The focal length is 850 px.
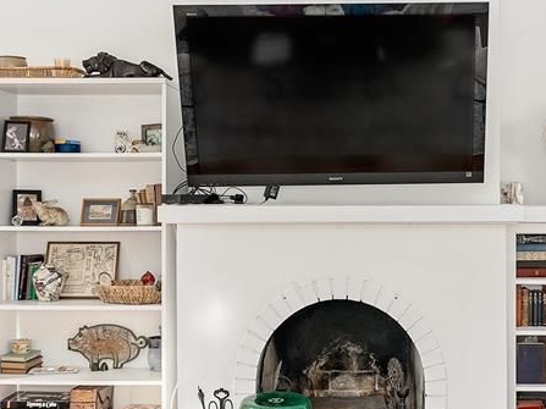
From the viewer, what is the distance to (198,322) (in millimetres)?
4081

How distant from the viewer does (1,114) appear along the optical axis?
442cm

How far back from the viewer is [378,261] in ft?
13.1

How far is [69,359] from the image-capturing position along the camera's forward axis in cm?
461

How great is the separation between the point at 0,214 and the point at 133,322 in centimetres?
87

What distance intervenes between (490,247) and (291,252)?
0.94m

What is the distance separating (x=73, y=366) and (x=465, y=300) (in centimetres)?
208

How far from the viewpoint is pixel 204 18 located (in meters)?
3.85

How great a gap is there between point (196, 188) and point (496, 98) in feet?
4.91

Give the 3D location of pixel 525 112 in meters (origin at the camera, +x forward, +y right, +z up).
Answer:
(4.39, 1.33, 0.48)

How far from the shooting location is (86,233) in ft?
14.9

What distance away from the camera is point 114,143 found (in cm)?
456

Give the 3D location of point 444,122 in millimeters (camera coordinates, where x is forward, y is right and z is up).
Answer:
(3815, 777, 371)

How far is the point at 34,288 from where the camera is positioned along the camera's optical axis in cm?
440

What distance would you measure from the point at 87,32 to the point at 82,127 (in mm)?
503

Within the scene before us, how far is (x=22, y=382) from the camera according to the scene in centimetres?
428

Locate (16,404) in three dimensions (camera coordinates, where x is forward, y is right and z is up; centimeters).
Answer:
(434, -126, -99)

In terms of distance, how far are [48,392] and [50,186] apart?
3.51ft
